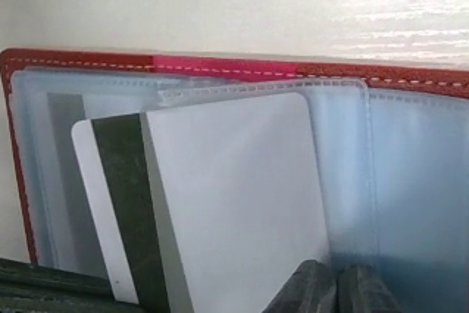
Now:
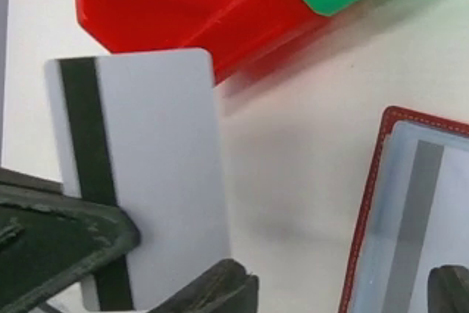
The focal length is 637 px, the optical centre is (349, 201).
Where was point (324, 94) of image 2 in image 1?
out of view
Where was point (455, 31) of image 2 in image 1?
out of view
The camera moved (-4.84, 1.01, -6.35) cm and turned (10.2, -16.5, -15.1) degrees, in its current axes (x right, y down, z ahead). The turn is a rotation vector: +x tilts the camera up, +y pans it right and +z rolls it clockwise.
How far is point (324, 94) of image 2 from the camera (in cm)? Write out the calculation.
Match in image 1: out of view, so can't triangulate
Depth by eye ≈ 30.7 cm
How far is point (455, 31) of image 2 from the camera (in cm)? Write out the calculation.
Match in image 1: out of view, so can't triangulate
Depth by eye ≈ 25.3 cm
